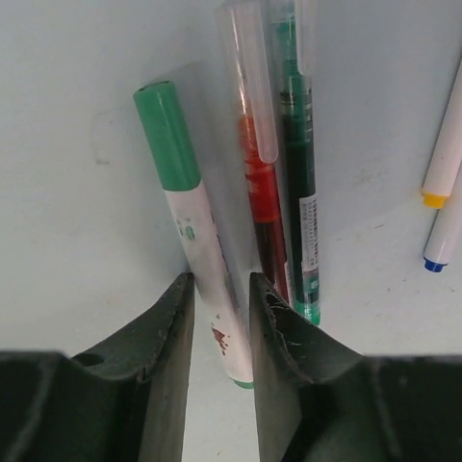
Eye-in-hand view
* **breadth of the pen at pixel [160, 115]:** 0.5in.
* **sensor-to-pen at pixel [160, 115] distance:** 4.5in.
